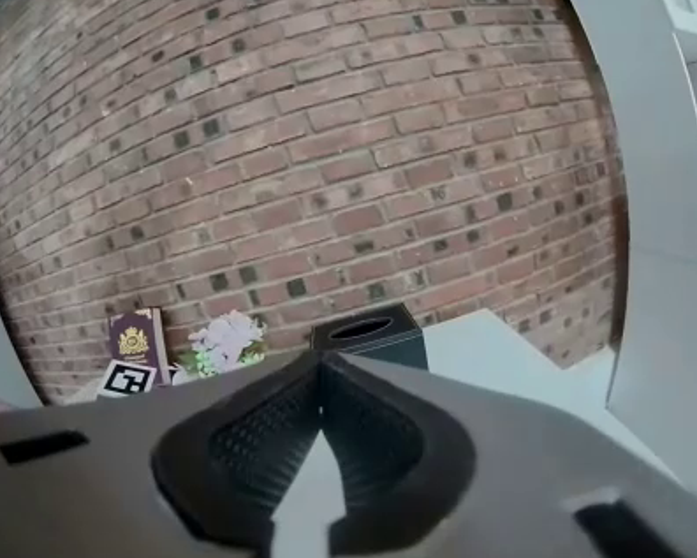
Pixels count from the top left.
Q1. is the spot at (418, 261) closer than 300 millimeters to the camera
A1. No

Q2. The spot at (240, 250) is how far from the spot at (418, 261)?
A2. I get 408 millimeters.

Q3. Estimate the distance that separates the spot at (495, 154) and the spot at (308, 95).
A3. approx 448 millimeters

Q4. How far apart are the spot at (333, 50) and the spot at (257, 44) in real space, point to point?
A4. I'd say 175 millimeters.

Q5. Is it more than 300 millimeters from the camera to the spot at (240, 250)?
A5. Yes

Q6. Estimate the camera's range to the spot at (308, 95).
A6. Looks like 475 millimeters.

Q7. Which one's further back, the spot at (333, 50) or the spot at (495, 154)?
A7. The spot at (495, 154) is further away.

